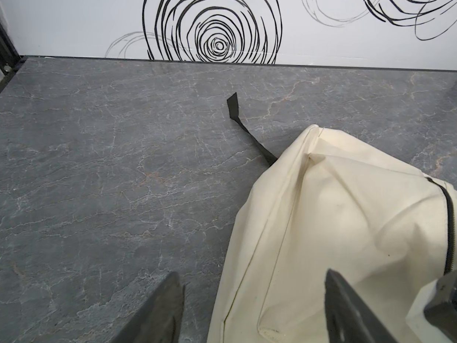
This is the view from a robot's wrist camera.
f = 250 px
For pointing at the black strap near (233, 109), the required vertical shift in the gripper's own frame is down.
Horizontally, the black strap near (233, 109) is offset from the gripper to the left.
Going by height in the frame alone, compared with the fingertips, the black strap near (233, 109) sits higher.
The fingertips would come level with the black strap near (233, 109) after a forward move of 38.8 centimeters.
